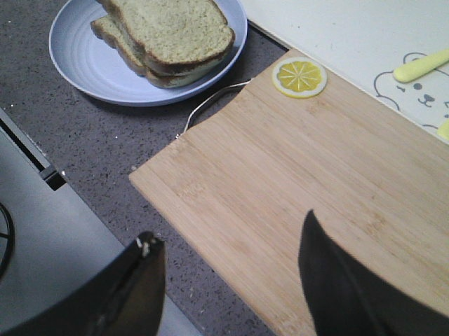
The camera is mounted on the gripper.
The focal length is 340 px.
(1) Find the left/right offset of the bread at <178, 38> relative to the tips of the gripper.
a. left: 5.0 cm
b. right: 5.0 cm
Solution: a. left: 5.0 cm
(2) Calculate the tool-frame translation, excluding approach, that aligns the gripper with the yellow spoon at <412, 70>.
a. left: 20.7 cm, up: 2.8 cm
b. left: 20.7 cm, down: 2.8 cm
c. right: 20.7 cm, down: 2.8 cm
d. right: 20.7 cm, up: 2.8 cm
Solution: d. right: 20.7 cm, up: 2.8 cm
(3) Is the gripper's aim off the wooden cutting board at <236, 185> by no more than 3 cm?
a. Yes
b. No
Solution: b. No
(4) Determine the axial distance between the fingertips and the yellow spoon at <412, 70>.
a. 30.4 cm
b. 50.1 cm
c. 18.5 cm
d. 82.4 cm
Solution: a. 30.4 cm
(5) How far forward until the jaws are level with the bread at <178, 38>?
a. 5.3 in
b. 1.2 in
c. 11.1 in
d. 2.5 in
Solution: c. 11.1 in
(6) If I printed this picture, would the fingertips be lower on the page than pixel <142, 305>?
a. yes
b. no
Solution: b. no
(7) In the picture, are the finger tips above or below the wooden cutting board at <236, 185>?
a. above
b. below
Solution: b. below
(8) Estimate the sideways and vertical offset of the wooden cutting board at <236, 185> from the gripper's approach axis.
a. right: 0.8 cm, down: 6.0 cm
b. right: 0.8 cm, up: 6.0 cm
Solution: a. right: 0.8 cm, down: 6.0 cm
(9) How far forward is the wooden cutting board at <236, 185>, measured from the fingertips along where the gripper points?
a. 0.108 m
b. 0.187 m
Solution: b. 0.187 m
